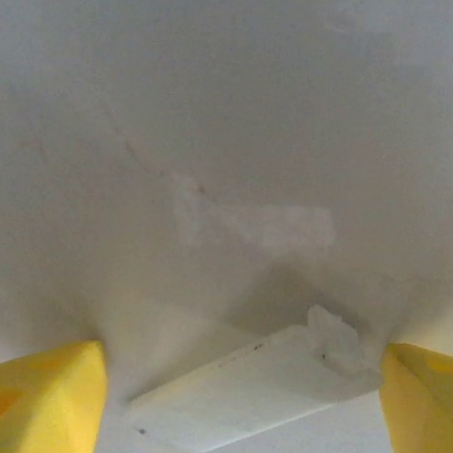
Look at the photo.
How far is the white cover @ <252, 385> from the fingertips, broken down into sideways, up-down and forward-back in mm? It needs 2 millimetres to the right, 1 millimetre down and 5 millimetres back.
